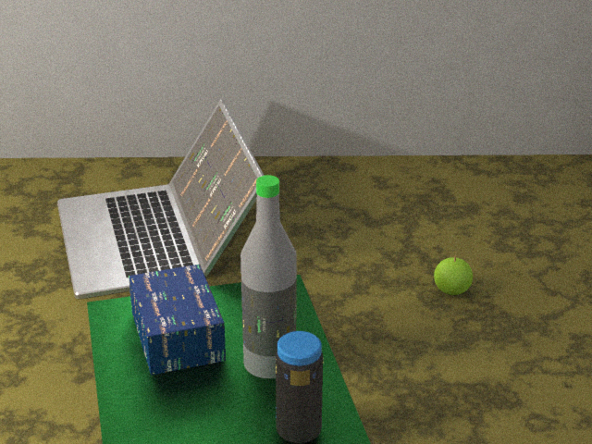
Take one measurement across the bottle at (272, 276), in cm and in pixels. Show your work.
Real span ≈ 7.3 cm
Edges: (241, 276), (295, 276)
Apparent span = 295 - 241 = 54 px
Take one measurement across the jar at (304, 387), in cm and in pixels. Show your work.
Real span ≈ 5.9 cm
Edges: (276, 387), (322, 387)
Apparent span = 322 - 276 = 46 px
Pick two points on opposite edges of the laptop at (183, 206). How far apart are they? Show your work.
Real span ≈ 35.0 cm
Edges: (71, 275), (256, 162)
Apparent span = √((256 - 71)² + (275 - 162)²) = 217 px
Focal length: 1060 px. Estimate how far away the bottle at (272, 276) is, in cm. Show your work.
Depth = focal length · real span / apparent span = 1060 · 7.3 / 54 = 143.3 cm
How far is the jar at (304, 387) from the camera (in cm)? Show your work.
Depth = focal length · real span / apparent span = 1060 · 5.9 / 46 = 136.0 cm
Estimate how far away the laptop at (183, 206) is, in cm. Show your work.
Depth = focal length · real span / apparent span = 1060 · 35.0 / 217 = 171.0 cm
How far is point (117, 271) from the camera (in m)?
1.718
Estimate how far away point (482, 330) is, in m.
1.606
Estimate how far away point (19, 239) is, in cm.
182.3
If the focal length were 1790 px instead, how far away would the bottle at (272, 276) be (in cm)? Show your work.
Depth = focal length · real span / apparent span = 1790 · 7.3 / 54 = 242.0 cm
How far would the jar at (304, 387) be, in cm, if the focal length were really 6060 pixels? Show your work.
Depth = focal length · real span / apparent span = 6060 · 5.9 / 46 = 777.3 cm
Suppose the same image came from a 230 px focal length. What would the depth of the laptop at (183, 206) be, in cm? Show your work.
Depth = focal length · real span / apparent span = 230 · 35.0 / 217 = 37.1 cm
